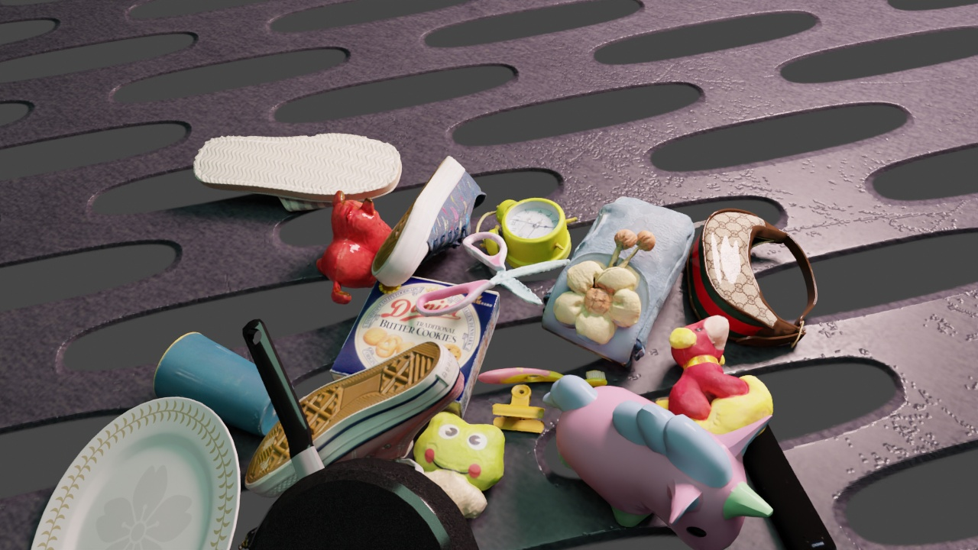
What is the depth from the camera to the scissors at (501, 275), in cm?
75.4
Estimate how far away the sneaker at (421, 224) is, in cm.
82.4
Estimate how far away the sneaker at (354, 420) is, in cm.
66.6
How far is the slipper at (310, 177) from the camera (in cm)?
93.3
